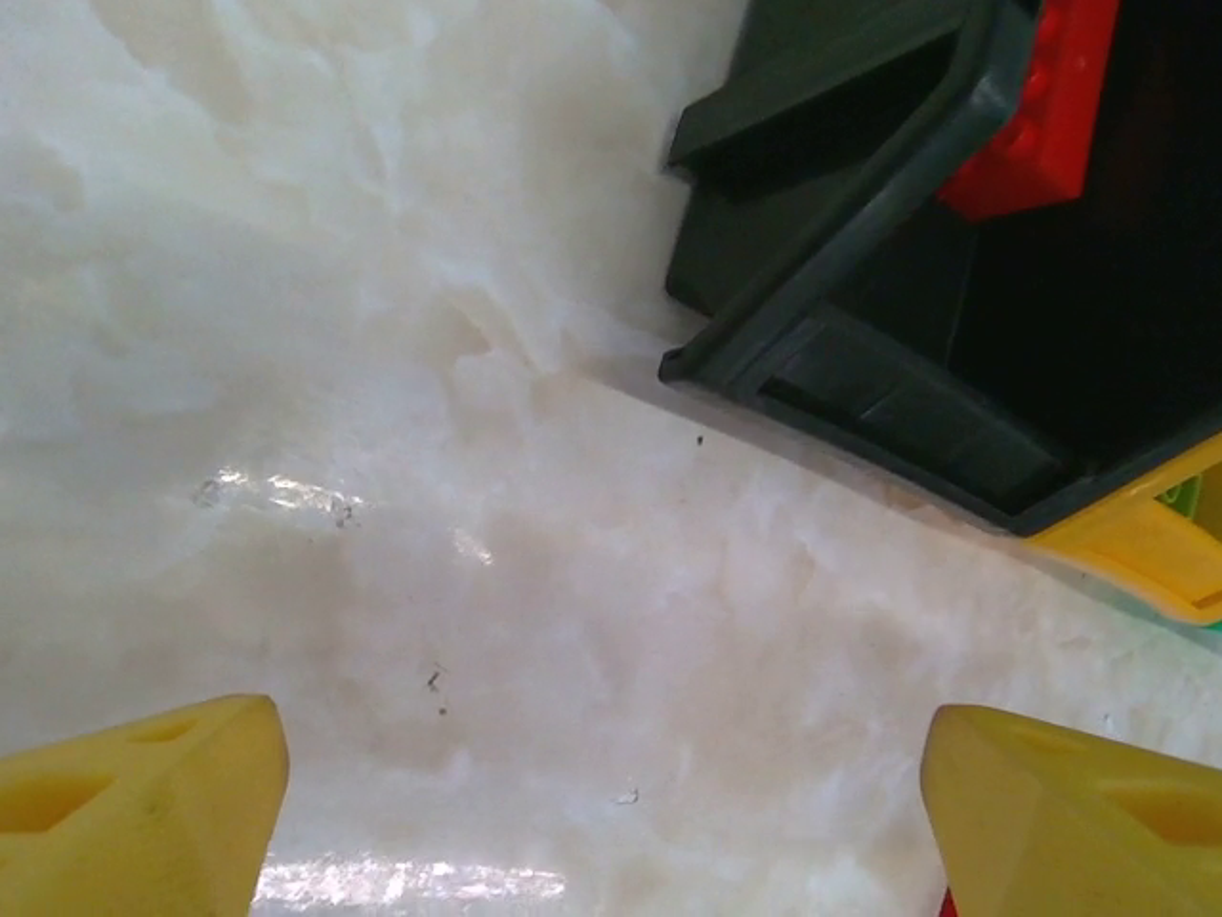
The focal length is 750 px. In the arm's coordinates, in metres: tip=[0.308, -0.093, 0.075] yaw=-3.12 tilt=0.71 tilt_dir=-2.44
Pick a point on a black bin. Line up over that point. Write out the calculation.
Black bin: at (898, 383)
Spot straight below the gripper: (428, 634)
Gap right in the image ≈ 0.078 m
Gap up in the image ≈ 0.049 m
Image right, in the arm's axes = (cos(yaw), sin(yaw)) = (cos(-3.12), sin(-3.12)) = (-1.000, -0.022)
Image up, in the arm's axes = (-sin(yaw), cos(yaw)) = (0.022, -1.000)
Move = gap right × image right + gap up × image up = 0.078 × (-1.000, -0.022) + 0.049 × (0.022, -1.000) = (-0.077, -0.051) m
Target = tip + move = (0.308, -0.093) + (-0.077, -0.051) = (0.231, -0.144) m
Length of the move = √((-0.077)² + (-0.051)²) = 0.092 m
Lined up before the move (within 0.02 m)? 0.092 ≥ 0.02, so no
